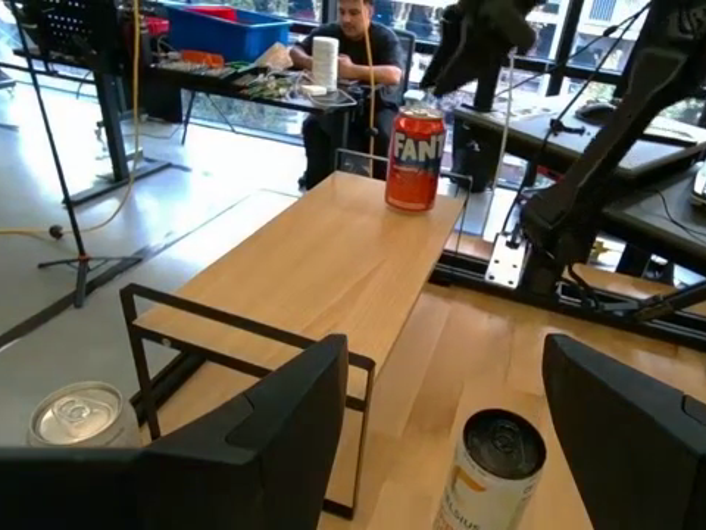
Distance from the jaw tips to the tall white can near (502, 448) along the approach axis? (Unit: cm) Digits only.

15.0

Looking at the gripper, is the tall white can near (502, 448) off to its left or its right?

right

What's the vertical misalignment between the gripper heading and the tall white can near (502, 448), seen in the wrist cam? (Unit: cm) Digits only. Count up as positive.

-15.5

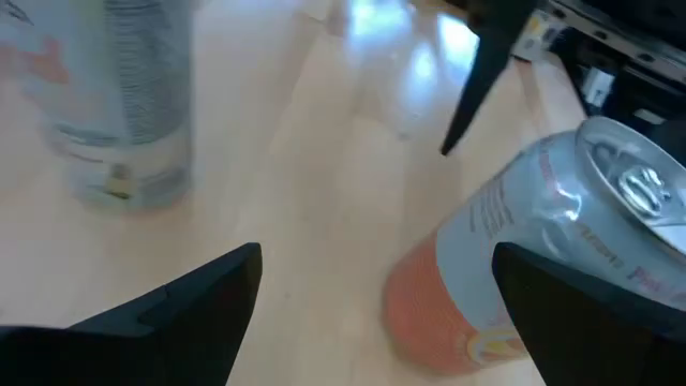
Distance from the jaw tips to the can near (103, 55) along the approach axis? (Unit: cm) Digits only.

1.0

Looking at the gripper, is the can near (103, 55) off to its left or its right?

left

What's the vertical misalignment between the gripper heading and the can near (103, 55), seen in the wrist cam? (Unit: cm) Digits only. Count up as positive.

6.0

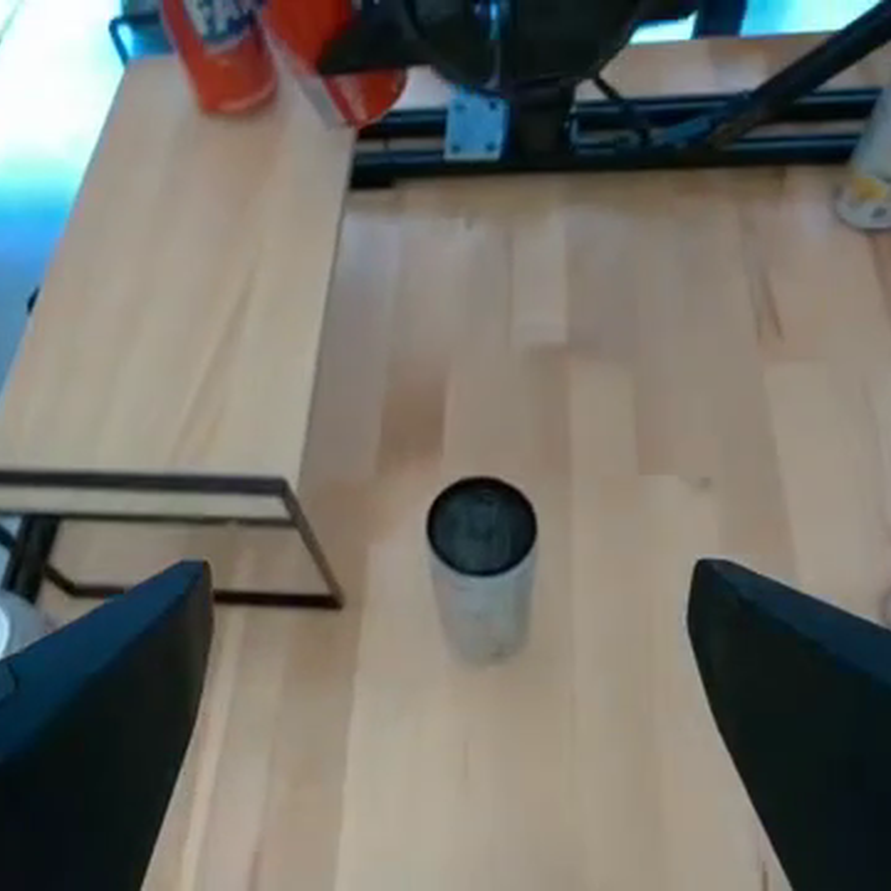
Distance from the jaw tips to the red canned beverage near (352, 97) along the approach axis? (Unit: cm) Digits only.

44.0

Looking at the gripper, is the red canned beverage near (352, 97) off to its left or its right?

left

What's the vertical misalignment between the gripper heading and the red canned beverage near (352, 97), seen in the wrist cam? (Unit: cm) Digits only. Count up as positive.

9.4

